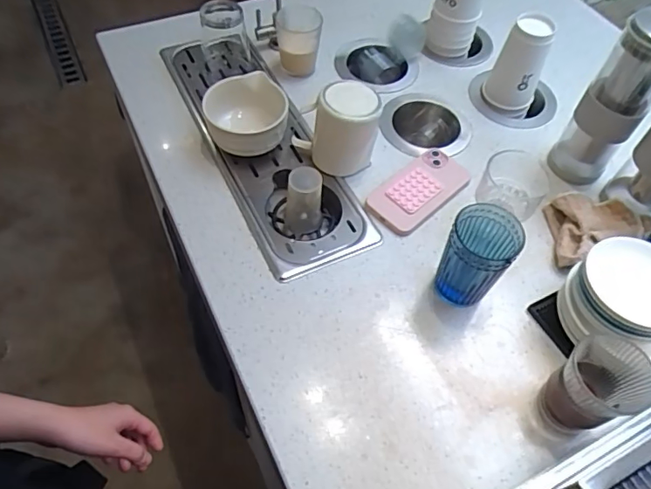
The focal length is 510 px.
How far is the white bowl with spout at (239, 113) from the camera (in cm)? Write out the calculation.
Edge pixels: (202, 113), (288, 113)
Real size ≈ 13.0 cm
Size in the image = 288 − 202 = 86 px
Depth = focal length × real size / size in the image = 510 × 13.0 / 86 = 77.1 cm
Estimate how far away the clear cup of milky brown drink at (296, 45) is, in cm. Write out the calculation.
Edge pixels: (302, 4), (291, 76)
Real size ≈ 12.4 cm
Size in the image = √((302 − 291)² + (76 − 4)²) = 73 px
Depth = focal length × real size / size in the image = 510 × 12.4 / 73 = 86.6 cm
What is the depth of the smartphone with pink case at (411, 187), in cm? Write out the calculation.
Edge pixels: (381, 220), (453, 159)
Real size ≈ 14.1 cm
Size in the image = √((453 − 381)² + (220 − 159)²) = 94 px
Depth = focal length × real size / size in the image = 510 × 14.1 / 94 = 76.5 cm
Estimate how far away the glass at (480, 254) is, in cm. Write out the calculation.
Edge pixels: (502, 207), (454, 304)
Real size ≈ 13.4 cm
Size in the image = √((502 − 454)² + (304 − 207)²) = 108 px
Depth = focal length × real size / size in the image = 510 × 13.4 / 108 = 63.3 cm
